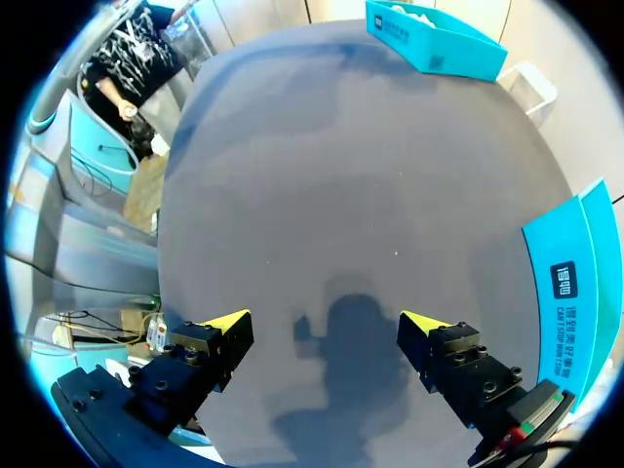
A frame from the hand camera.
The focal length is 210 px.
What distance is the spot at pixel 487,328 from the camera at?
[A] 21 centimeters
[B] 44 centimeters
[C] 10 centimeters
[D] 4 centimeters

A

How far is the spot at pixel 370,327 located from the spot at pixel 389,160?
[A] 24 centimeters
[B] 41 centimeters
[C] 13 centimeters

A

Less than 46 centimeters from the camera: is that where the spot at pixel 218,260 is?
[A] No
[B] Yes

B

